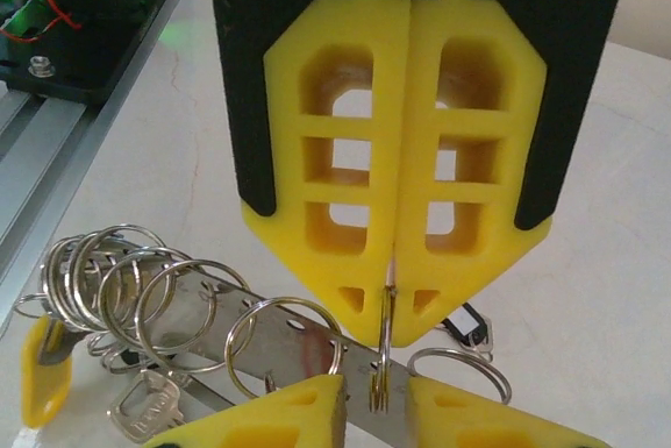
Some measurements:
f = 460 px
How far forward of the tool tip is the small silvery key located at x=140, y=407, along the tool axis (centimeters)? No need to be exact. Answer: That'd be 6 centimeters.
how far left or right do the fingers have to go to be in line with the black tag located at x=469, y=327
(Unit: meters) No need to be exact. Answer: 0.05 meters to the right.
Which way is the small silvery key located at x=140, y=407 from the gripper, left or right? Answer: Left, I think.
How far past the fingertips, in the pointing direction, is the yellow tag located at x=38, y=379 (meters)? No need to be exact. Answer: Approximately 0.05 meters.
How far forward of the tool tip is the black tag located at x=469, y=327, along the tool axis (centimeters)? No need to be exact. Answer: I'd say 13 centimeters.
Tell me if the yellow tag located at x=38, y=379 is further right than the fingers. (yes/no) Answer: no
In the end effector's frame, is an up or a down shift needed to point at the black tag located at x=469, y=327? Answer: In gripper coordinates, the vertical direction toward the black tag located at x=469, y=327 is down.
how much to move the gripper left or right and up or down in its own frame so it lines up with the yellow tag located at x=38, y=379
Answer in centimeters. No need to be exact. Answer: Go 12 centimeters to the left and 5 centimeters down.
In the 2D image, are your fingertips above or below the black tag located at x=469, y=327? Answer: In the 2D image, the fingertips are below the black tag located at x=469, y=327.
